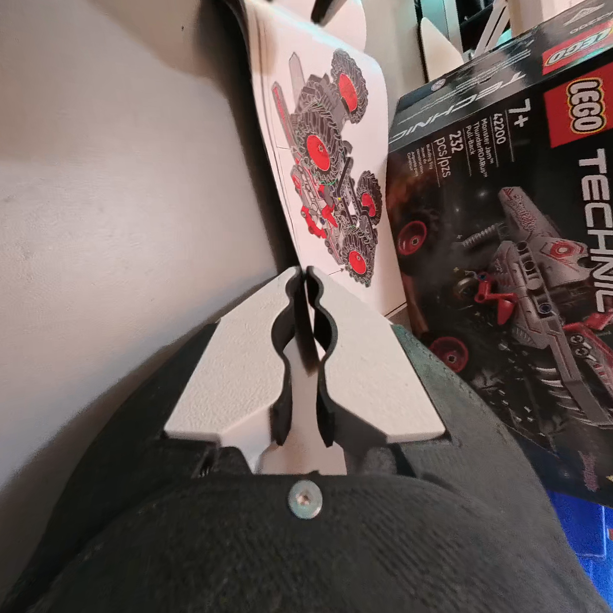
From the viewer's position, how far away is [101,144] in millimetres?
98

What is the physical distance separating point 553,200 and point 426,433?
175 mm

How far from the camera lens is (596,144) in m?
0.15

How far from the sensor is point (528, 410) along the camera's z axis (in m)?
0.21

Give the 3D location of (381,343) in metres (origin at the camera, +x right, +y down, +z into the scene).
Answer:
(0.022, 0.011, 0.088)

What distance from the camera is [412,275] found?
23.5 centimetres

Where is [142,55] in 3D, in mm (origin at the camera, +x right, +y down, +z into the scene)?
(-63, -96, 108)

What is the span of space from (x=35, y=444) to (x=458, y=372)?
246 millimetres

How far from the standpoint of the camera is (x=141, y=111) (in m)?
0.11

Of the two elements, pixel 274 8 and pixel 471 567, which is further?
pixel 274 8

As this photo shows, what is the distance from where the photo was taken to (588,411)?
0.18 meters

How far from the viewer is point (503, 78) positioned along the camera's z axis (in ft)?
0.59

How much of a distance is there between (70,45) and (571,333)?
0.27 meters

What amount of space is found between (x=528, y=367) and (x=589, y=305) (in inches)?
2.09

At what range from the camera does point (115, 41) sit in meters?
0.10

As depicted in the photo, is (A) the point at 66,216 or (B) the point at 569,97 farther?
(B) the point at 569,97

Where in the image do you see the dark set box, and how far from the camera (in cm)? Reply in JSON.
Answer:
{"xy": [522, 247], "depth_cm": 18.1}

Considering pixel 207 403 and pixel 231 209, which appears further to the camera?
pixel 231 209

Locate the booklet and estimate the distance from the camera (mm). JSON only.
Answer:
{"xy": [333, 156], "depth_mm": 178}
